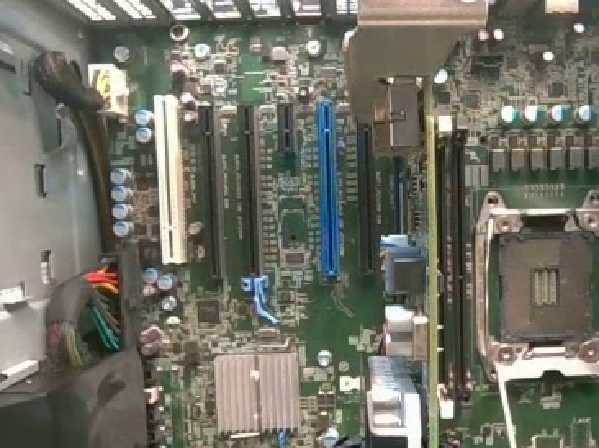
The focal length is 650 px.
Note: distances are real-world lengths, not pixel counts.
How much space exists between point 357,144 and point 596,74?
5.24 inches

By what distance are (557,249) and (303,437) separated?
0.567 feet

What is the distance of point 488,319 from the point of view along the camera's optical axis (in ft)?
1.11

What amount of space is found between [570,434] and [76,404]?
0.26 metres

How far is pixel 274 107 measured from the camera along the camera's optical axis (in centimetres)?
34.9

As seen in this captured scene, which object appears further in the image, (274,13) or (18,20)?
(274,13)

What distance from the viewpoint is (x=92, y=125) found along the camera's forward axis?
0.34 m

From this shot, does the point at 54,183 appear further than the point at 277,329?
No

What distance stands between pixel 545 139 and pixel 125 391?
0.815 ft

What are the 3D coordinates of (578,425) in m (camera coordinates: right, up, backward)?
(0.156, -0.113, -0.338)

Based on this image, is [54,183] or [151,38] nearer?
[54,183]

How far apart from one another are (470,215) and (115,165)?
0.623ft

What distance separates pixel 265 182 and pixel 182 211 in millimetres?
46

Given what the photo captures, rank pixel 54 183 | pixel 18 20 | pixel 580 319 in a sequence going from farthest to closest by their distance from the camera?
pixel 580 319 → pixel 54 183 → pixel 18 20

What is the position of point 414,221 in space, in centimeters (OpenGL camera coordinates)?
(6.2, 0.1, -34.4)

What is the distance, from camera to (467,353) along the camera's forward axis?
13.34 inches

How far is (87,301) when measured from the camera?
12.10 inches

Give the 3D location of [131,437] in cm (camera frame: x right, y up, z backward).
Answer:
(-8.0, -10.3, -31.1)

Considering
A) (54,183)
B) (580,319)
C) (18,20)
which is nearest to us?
(18,20)

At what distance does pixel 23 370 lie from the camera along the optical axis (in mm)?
263

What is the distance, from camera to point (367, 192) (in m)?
0.34

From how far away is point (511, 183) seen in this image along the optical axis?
0.34 metres

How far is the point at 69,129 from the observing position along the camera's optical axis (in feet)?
1.07
